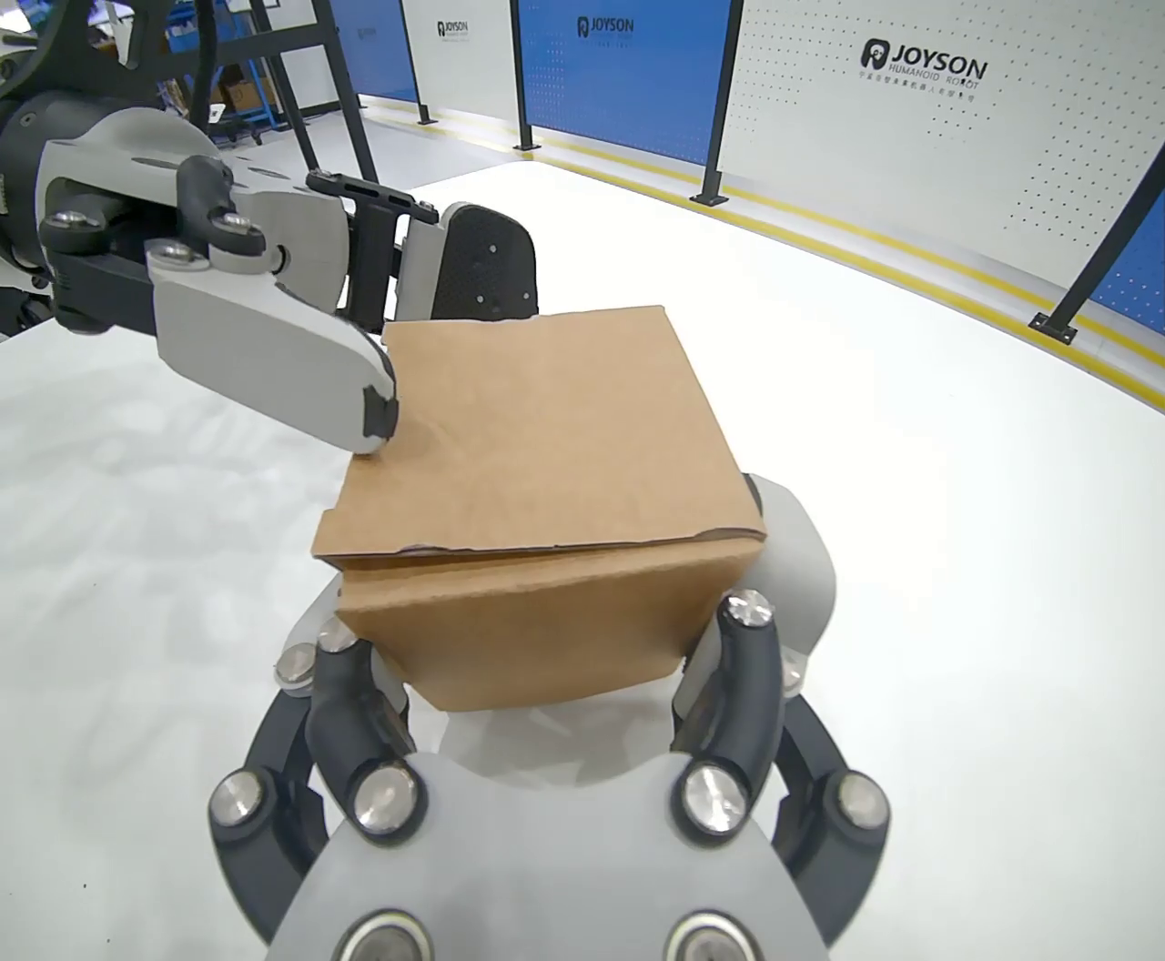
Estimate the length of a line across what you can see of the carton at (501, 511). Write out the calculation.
Physical span: about 8.4 cm
Edge pixels: (321, 523), (750, 496)
Span in pixels = sqrt((750 - 321)^2 + (523 - 496)^2) = 430 px
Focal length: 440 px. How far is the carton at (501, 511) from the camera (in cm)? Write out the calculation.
Distance = focal length * physical span / span in pixels = 440 * 8.4 / 430 = 8.6 cm
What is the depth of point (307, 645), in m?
0.090
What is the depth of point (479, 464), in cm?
9.4
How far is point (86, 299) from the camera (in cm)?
8.0
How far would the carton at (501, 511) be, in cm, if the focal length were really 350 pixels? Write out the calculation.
Distance = focal length * physical span / span in pixels = 350 * 8.4 / 430 = 6.8 cm
